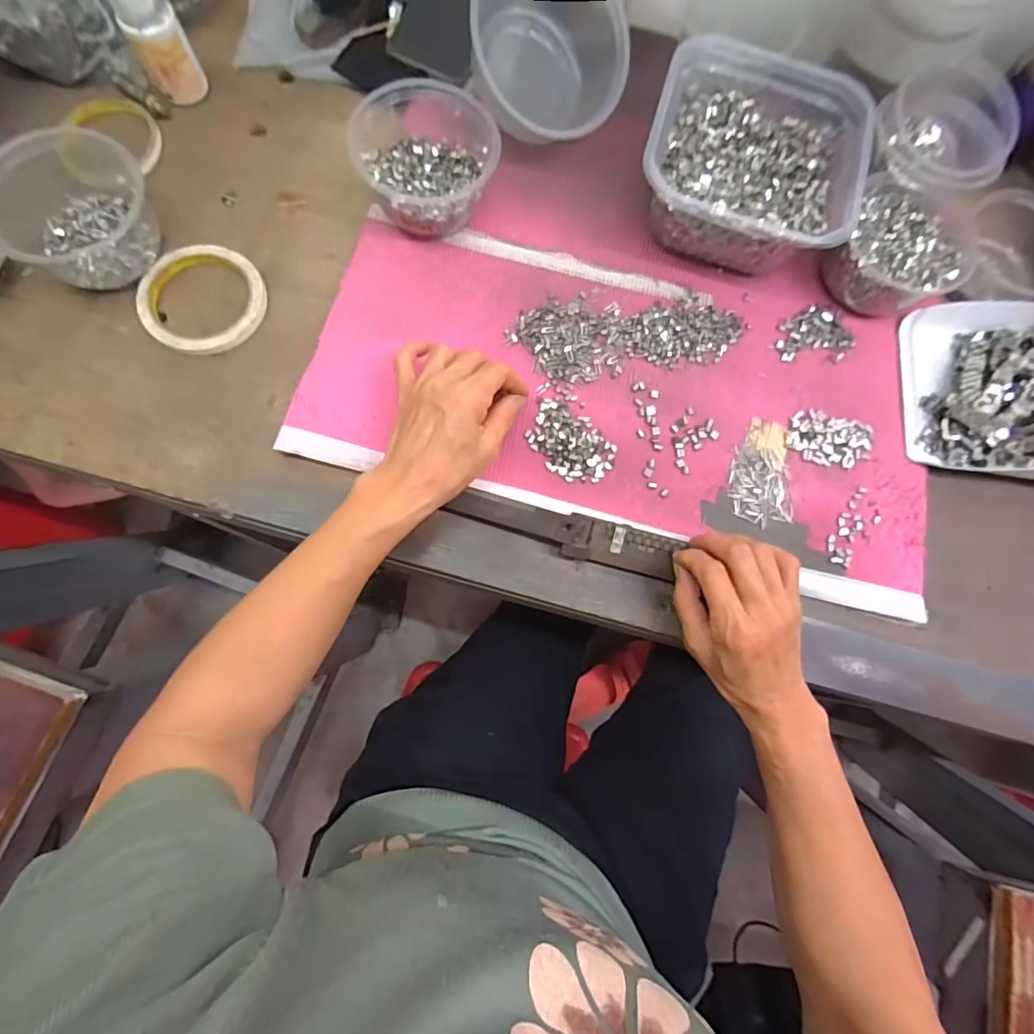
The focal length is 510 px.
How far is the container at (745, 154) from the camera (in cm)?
43.8
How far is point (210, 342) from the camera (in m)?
0.416
